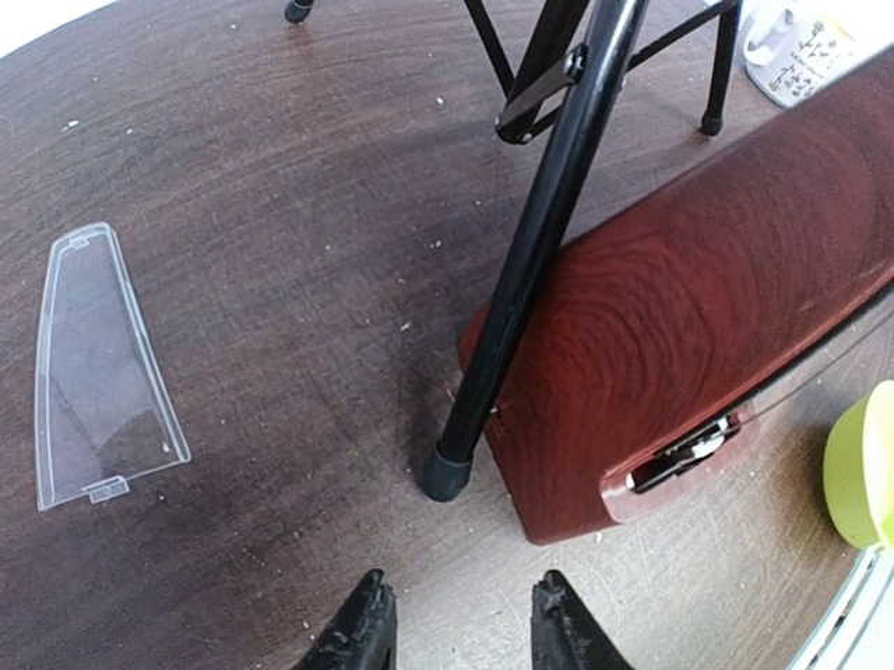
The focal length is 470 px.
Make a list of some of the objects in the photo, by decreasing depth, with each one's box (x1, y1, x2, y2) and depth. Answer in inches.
1. white printed mug: [743, 0, 879, 107]; 13.2 in
2. clear plastic lid: [35, 223, 190, 509]; 6.7 in
3. black metal folding stand: [420, 0, 742, 501]; 4.1 in

